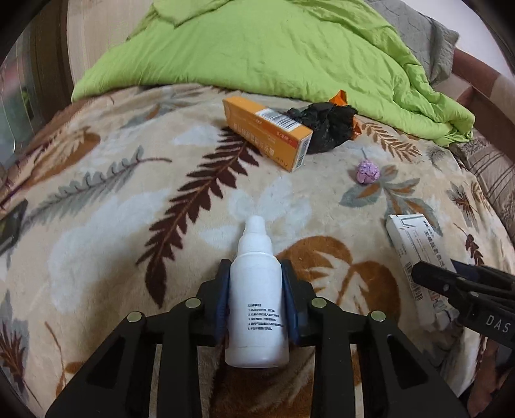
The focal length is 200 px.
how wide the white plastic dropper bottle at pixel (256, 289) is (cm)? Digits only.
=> 2.6
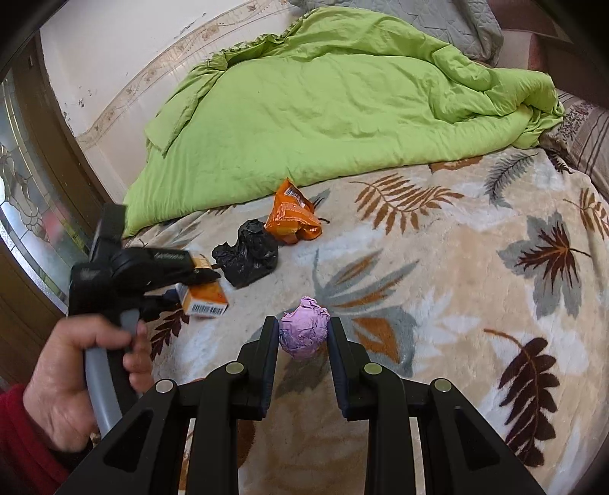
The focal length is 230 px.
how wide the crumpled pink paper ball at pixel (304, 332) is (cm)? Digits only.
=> 3.3
